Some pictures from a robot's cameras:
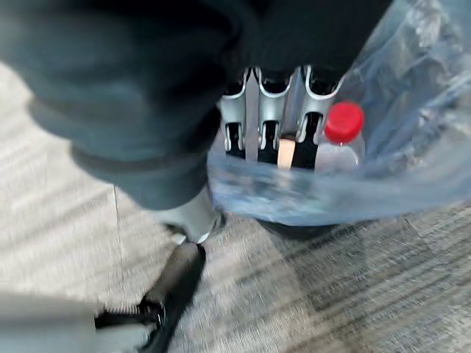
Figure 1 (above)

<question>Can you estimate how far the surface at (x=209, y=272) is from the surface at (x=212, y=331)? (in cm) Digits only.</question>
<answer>11.7</answer>
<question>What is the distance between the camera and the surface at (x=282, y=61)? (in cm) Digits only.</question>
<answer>7.3</answer>
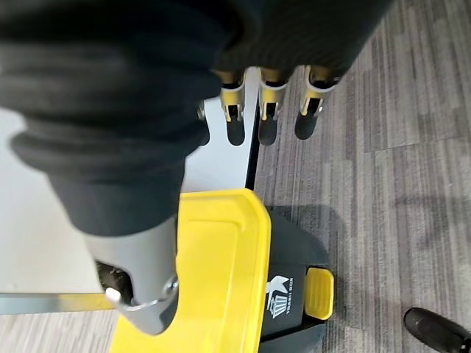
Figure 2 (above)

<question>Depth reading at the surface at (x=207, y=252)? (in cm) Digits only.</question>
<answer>33.7</answer>
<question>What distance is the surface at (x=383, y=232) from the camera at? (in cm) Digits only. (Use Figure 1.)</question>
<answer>46.9</answer>
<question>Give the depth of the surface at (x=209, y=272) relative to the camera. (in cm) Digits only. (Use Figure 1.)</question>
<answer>54.4</answer>
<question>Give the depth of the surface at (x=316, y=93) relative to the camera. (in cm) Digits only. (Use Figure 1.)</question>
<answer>10.2</answer>
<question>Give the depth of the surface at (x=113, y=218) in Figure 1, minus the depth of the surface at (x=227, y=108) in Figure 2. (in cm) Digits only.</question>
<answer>51.3</answer>
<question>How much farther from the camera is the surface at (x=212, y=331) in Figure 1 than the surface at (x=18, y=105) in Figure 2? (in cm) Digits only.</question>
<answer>45.3</answer>
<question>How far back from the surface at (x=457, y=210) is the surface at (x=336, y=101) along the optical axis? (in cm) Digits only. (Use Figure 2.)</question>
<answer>23.8</answer>
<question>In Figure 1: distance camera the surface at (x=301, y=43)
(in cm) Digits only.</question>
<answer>6.9</answer>
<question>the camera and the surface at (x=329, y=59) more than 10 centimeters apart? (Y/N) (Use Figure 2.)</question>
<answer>N</answer>
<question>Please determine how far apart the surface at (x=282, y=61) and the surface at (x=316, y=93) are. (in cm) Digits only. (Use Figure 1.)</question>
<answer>3.6</answer>
